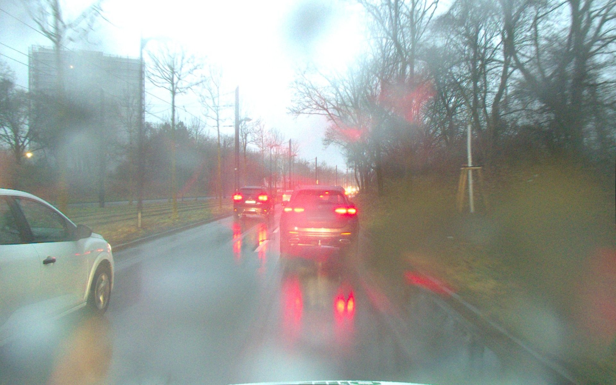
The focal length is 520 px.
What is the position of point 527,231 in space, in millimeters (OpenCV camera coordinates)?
(4598, 851, 11099)

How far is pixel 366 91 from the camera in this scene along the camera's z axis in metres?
23.6

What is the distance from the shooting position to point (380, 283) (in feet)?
36.3

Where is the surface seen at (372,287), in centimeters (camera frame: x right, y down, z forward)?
(128, 200, 1105)

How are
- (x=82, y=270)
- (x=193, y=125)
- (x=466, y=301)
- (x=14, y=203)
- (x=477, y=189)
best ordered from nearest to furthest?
(x=14, y=203) < (x=82, y=270) < (x=466, y=301) < (x=477, y=189) < (x=193, y=125)

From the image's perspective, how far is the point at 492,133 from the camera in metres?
17.7

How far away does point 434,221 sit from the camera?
15.8 m

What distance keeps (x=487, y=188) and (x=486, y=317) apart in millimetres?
9085

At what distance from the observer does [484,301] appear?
6.55 m

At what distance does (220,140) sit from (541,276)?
86.6 ft

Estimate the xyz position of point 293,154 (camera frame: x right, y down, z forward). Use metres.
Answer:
(-0.42, -0.72, 11.21)

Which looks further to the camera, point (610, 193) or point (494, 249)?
point (610, 193)

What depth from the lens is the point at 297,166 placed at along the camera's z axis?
11.2m

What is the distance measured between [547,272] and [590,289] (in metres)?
1.24

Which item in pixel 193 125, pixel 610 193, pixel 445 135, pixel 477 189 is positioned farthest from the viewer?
pixel 193 125

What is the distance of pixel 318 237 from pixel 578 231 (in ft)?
17.0

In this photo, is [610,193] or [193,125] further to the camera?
[193,125]

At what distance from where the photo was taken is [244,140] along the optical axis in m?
42.3

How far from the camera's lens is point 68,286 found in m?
5.12

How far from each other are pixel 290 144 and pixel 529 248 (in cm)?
525

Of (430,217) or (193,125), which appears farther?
(193,125)

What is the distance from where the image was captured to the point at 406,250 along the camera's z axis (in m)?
12.0

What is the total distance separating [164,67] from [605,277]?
18877mm
